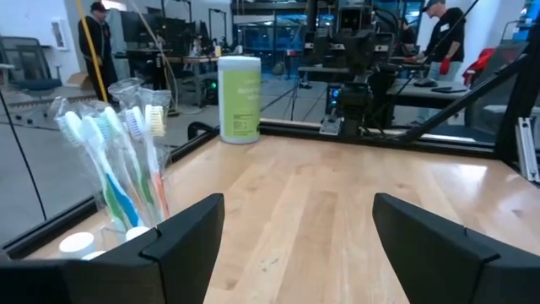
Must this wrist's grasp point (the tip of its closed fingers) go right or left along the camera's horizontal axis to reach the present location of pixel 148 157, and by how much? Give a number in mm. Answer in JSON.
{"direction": "left", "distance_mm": 136}

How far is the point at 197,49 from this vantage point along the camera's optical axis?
4.921 m

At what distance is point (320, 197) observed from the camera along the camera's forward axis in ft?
1.541

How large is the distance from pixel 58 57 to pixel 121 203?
572.3cm

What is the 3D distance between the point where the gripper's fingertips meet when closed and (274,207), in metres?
0.335

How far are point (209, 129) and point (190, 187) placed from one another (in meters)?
0.284

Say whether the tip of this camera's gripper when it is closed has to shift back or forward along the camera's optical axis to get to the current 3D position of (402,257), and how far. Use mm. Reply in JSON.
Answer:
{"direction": "back", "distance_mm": 23}

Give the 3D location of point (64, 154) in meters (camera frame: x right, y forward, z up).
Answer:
(-2.096, 2.731, 0.005)

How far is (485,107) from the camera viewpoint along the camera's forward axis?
1.596m

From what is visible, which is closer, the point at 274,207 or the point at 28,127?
the point at 274,207

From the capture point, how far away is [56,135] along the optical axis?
10.572 feet

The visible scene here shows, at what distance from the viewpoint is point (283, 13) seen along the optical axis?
5.311 m

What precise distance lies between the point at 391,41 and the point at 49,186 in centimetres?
260.8

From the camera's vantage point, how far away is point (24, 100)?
3.983m

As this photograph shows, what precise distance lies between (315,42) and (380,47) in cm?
12.4

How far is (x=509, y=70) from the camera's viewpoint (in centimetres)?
58.5

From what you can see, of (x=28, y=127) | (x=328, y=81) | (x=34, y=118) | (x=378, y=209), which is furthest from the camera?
(x=34, y=118)

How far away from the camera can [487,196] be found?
486 millimetres

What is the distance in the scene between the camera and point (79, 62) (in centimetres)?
477.2

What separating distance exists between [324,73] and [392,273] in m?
1.123

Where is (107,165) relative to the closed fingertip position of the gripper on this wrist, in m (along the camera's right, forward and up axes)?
(-0.163, 0.143, 0.009)

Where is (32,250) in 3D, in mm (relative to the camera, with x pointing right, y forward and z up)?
(-291, 329, -116)

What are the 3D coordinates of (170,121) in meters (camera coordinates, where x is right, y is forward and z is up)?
(-1.480, 3.984, 0.488)

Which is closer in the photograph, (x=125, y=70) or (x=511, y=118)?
(x=511, y=118)

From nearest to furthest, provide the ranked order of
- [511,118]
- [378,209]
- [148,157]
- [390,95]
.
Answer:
[378,209] → [148,157] → [511,118] → [390,95]

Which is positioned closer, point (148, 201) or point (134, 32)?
point (148, 201)

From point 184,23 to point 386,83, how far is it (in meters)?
4.506
